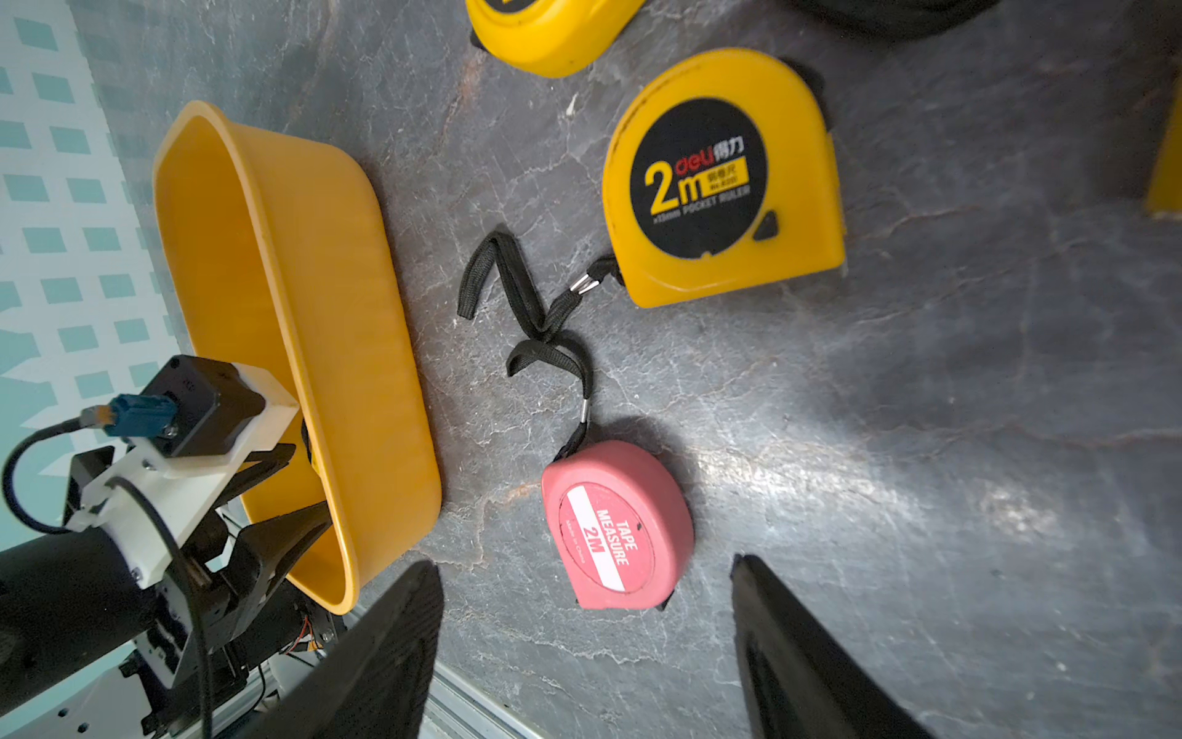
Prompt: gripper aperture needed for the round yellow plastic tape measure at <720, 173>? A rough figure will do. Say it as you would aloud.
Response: Fifty-six millimetres

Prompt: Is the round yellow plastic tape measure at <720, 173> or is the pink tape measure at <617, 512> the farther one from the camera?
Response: The pink tape measure

